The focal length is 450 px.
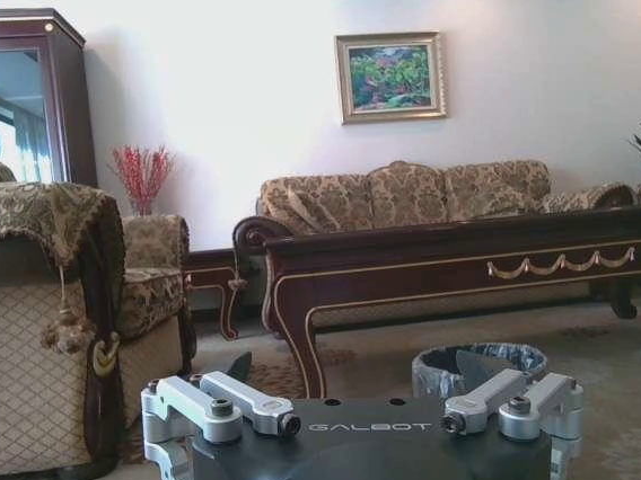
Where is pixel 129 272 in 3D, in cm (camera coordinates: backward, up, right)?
(-133.5, -9.7, -57.1)

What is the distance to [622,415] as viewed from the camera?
1025 mm

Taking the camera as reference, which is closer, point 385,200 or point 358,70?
point 385,200

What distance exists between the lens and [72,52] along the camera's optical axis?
118.84 inches

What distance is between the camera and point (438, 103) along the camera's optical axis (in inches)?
131.59

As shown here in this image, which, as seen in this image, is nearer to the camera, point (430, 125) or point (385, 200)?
point (385, 200)

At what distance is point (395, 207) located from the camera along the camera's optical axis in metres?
2.998

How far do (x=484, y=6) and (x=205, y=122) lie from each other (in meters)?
2.271

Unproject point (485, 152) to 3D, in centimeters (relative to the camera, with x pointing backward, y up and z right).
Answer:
(-336.1, 66.2, 125.4)

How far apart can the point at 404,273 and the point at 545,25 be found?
3.182 m

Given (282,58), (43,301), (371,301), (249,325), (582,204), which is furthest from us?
(282,58)

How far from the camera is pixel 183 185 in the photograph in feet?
10.573

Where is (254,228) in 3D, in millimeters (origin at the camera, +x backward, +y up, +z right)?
(-2336, 60, -343)

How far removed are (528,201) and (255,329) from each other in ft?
6.409

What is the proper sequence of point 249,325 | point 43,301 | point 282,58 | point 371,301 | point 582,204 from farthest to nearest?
point 282,58, point 249,325, point 582,204, point 371,301, point 43,301

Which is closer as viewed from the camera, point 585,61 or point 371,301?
point 371,301

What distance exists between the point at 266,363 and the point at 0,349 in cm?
105.6

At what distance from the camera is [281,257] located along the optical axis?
3.898 ft

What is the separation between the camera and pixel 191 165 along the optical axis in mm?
3230

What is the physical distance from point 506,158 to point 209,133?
2.219m

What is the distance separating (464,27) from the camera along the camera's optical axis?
3.375 metres

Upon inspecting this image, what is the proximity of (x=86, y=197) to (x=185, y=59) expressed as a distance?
8.681ft

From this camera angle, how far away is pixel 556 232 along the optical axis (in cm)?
123.9
